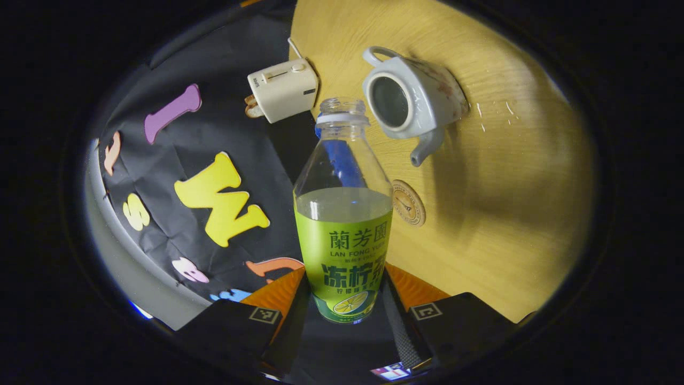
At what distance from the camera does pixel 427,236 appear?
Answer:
28.3 centimetres
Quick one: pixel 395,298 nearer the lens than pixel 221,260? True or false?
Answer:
true
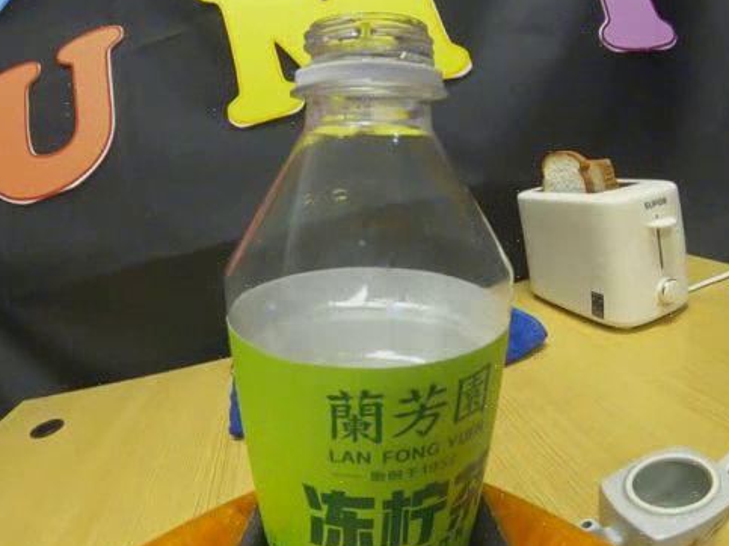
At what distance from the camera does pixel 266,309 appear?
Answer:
8.5 centimetres
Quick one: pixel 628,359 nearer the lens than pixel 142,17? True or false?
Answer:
true
